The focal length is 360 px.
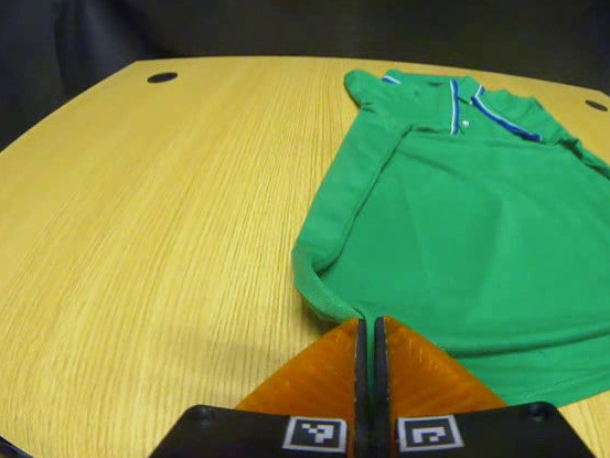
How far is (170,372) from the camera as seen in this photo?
16.5 cm

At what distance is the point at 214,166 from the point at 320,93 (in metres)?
0.217

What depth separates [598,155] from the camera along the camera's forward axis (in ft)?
1.047

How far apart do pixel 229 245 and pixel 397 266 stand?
0.111m

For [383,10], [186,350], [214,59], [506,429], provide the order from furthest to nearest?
[214,59], [383,10], [186,350], [506,429]

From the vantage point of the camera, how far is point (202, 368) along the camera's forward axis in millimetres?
169

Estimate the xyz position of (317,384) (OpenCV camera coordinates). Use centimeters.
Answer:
(0.2, 5.8, 10.5)

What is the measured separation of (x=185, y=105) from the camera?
0.416 meters

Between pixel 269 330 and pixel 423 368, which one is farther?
pixel 269 330

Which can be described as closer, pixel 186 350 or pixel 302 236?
pixel 186 350

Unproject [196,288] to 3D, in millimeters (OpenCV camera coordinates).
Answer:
(-67, 42, 208)

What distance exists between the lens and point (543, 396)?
137mm

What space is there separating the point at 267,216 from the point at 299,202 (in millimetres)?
29

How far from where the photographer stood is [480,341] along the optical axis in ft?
0.541

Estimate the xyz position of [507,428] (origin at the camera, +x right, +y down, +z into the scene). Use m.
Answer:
(0.044, 0.058, 0.062)

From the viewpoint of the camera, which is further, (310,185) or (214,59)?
(214,59)

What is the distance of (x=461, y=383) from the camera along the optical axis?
3.81 inches

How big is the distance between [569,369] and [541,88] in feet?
2.008

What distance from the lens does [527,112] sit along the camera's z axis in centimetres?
39.6

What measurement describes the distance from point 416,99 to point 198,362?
41.4cm

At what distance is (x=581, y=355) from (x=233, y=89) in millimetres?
508

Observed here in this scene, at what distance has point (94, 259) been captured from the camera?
221 millimetres

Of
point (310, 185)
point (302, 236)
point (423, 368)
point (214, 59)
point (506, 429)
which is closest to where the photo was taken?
point (506, 429)
